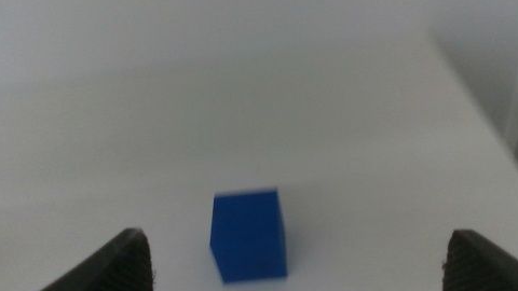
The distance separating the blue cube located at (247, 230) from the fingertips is 23 cm.
